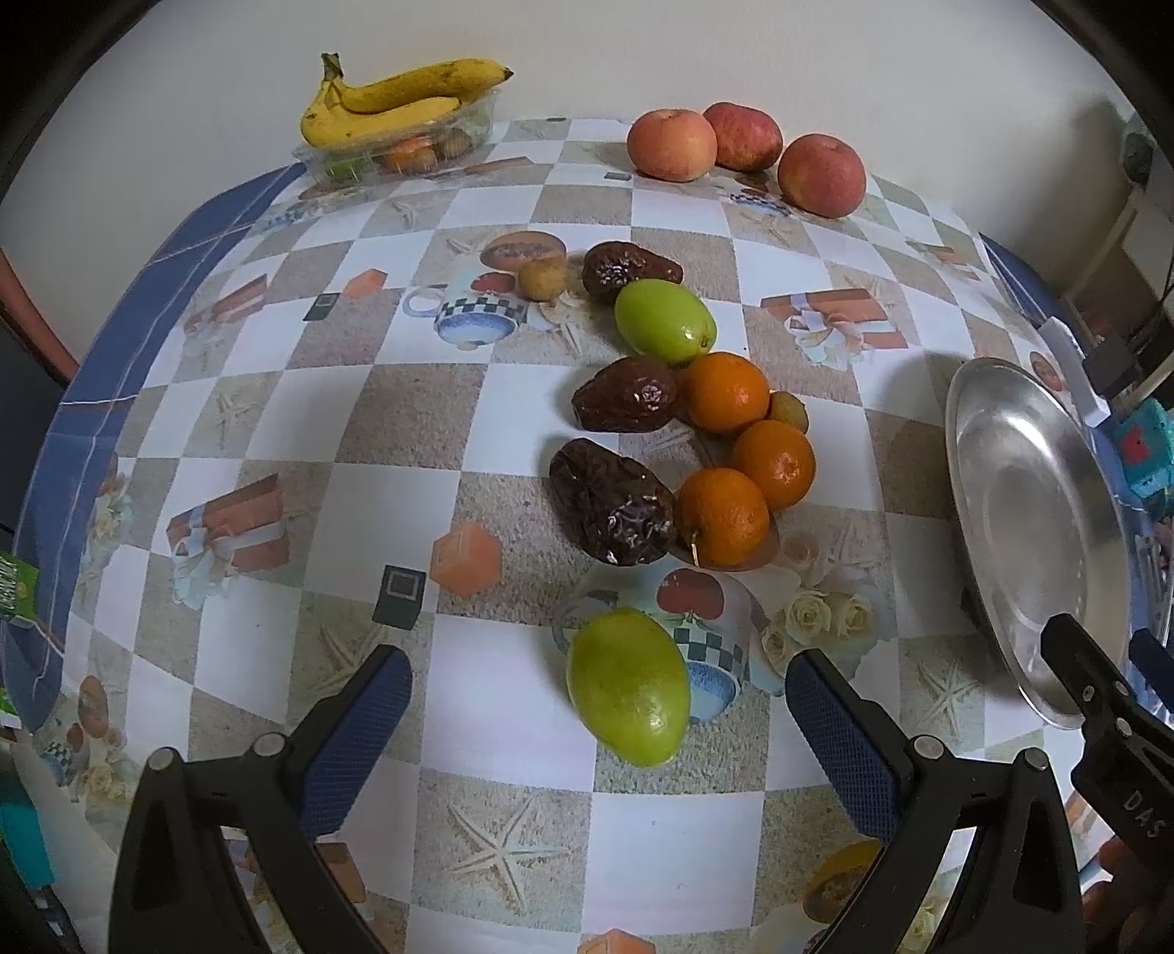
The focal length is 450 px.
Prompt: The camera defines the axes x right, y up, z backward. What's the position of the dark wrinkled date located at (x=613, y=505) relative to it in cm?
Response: (0.6, 0.4, -15.1)

